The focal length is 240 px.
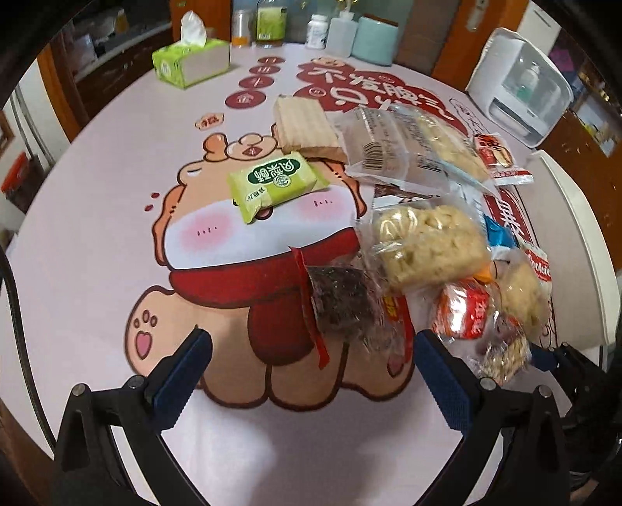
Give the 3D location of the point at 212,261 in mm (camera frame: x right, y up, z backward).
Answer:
(-70, -5, -160)

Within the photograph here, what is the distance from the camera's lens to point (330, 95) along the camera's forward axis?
11.77 inches

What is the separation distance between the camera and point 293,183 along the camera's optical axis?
181mm

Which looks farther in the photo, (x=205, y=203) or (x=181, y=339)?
(x=205, y=203)

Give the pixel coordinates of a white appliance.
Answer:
[521,85]

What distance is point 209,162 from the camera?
0.204m

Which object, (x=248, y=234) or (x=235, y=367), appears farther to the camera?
(x=248, y=234)

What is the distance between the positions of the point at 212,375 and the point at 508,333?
22.3 centimetres

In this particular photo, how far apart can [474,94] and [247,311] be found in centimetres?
75.9

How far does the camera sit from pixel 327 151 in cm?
21.6

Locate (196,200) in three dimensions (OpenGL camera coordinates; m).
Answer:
(-0.096, 0.045, -0.182)

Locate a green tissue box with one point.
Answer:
[191,62]

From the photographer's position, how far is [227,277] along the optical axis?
0.513ft

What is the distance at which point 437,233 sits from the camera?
152 mm

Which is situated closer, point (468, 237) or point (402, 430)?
point (402, 430)

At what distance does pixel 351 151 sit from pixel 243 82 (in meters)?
0.238

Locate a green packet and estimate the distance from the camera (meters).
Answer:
[276,180], 0.179 meters

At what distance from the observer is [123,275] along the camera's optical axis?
14.3 centimetres

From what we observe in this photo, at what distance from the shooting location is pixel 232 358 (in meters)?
0.133

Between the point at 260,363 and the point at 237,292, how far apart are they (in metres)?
0.049
